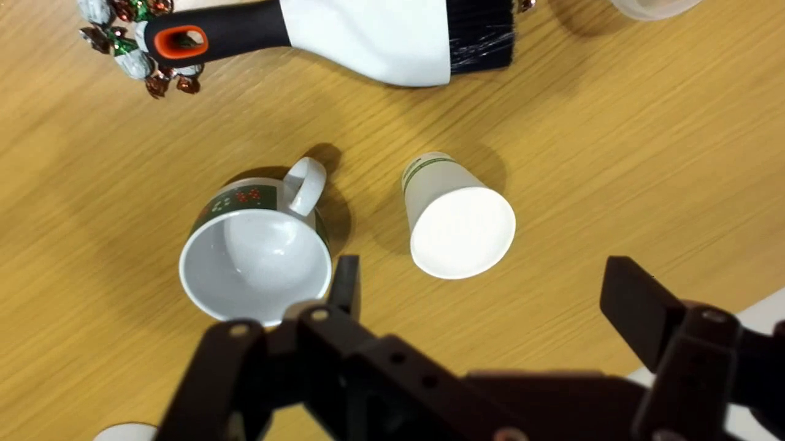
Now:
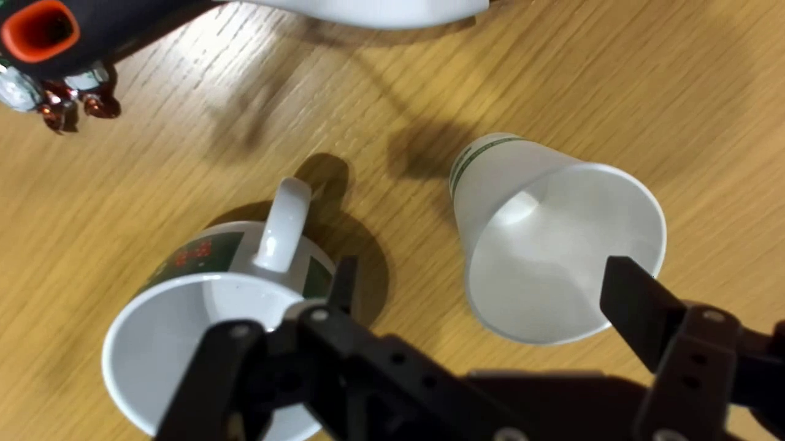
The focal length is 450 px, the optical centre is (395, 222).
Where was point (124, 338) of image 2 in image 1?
[196, 241]
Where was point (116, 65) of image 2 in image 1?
[207, 62]
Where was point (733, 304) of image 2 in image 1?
[555, 280]
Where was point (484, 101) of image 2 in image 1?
[434, 131]
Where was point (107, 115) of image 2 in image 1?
[190, 91]
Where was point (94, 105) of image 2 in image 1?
[184, 84]
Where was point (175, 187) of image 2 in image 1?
[221, 146]
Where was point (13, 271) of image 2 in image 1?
[82, 182]
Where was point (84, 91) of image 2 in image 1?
[183, 75]
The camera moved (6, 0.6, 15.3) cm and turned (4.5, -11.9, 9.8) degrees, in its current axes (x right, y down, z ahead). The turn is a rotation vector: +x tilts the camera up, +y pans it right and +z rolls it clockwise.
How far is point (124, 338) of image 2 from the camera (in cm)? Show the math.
Same point in image 1: (196, 241)
Lens distortion: small
Without the rotation = (196, 241) rotated by (-4.5, 11.9, -9.8) degrees = (307, 298)
Shift in x = 307 - 124 = 183 px
Pixels from centre = 307 - 395 = -88 px
Depth = (focal length * move right - pixels from centre * move ahead) / shift = (450 * 6 - (-88) * 15.3) / 183 = (2700 - (-1346.4)) / 183 = 4046.4 / 183 = 22.1 cm
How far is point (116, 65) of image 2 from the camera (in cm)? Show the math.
Same point in image 1: (207, 62)
Lens distortion: small
Without the rotation = (207, 62) rotated by (-4.5, 11.9, -9.8) degrees = (293, 133)
Shift in x = 293 - 116 = 177 px
Pixels from centre = 293 - 395 = -102 px
Depth = (focal length * move right - pixels from centre * move ahead) / shift = (450 * 6 - (-102) * 15.3) / 177 = (2700 - (-1560.6)) / 177 = 4260.6 / 177 = 24.1 cm
